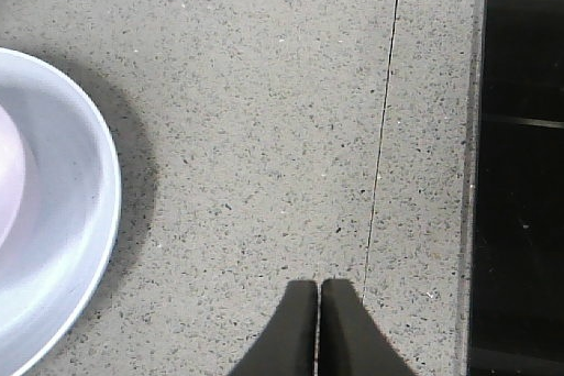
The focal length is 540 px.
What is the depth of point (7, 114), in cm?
28.4
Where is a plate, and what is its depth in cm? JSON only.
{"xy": [39, 283], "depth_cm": 31.3}
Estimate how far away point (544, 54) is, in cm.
36.3
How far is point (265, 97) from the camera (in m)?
0.362
